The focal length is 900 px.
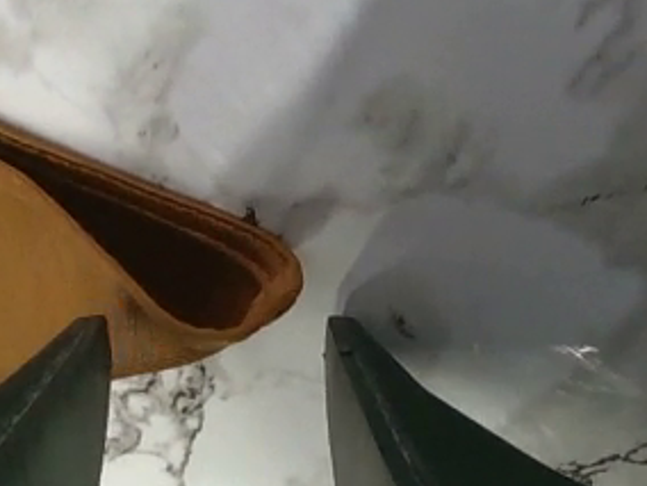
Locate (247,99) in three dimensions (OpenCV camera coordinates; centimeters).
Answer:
(-1.2, -2.2, 13.4)

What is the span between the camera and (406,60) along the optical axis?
0.387 feet

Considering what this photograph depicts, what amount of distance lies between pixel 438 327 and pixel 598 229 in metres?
0.032

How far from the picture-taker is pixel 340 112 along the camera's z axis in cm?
12.7

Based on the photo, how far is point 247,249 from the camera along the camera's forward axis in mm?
150

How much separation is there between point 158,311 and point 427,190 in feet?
0.175

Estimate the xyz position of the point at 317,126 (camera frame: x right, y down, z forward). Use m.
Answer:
(-0.001, -0.017, 0.131)

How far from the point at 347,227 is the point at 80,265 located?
0.054 metres

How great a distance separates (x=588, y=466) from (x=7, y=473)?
9.4cm

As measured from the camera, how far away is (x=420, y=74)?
11.8 cm

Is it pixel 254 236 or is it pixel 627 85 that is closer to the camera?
pixel 627 85

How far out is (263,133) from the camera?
13.6cm

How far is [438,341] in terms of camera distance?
14.3 cm

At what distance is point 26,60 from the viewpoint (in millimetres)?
151

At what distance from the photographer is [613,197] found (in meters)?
0.116

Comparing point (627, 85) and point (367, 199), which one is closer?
point (627, 85)

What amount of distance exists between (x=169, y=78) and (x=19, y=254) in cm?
5.8

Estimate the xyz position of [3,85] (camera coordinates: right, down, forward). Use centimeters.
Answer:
(-5.8, -2.8, 15.7)

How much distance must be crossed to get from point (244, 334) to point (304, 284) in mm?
13

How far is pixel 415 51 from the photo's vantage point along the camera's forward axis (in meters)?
0.117

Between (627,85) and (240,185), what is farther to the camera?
(240,185)
